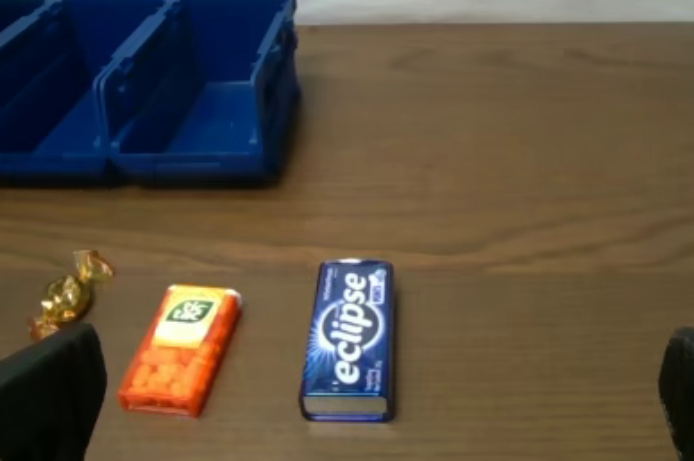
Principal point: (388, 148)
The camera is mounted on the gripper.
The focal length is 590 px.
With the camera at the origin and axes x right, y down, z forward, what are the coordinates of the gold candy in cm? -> (-16.9, 8.0, 30.6)
